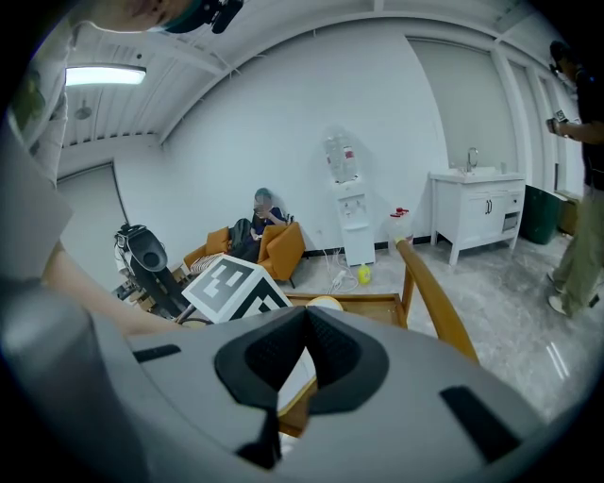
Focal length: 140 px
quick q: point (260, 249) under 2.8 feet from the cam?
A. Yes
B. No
B
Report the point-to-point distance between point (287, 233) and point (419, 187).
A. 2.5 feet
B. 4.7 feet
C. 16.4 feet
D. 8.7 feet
B
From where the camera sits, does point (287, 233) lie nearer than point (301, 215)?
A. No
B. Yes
B
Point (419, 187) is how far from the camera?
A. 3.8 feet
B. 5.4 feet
A
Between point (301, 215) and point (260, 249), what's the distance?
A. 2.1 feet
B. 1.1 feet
A
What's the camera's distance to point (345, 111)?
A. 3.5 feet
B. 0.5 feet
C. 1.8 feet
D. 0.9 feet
A
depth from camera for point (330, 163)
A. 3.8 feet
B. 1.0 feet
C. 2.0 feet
A
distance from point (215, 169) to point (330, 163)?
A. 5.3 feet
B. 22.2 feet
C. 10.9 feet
A
